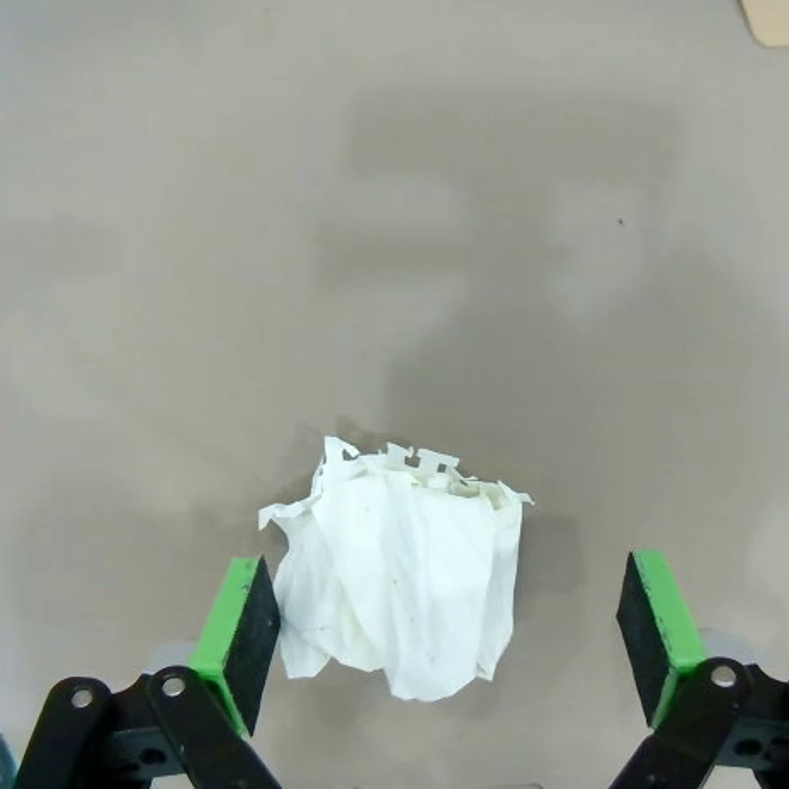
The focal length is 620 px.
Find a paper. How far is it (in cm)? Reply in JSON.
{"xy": [397, 572], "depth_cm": 13.4}
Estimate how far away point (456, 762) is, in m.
0.176
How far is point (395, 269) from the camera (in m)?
0.146
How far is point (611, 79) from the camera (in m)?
0.134
